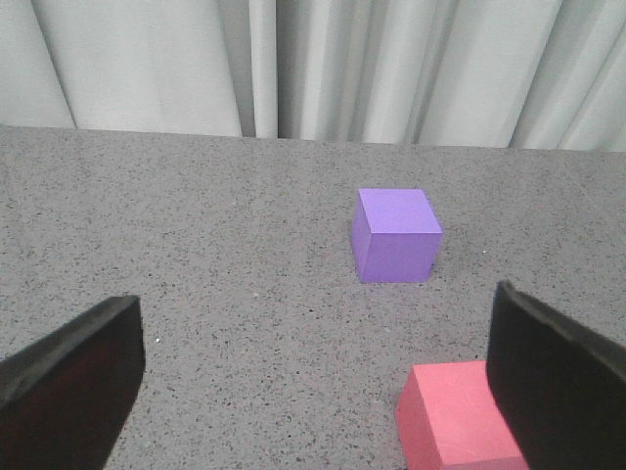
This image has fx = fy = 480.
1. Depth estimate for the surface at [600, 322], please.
41 centimeters
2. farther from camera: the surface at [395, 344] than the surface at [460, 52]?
no
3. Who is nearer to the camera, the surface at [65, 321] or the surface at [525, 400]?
the surface at [525, 400]
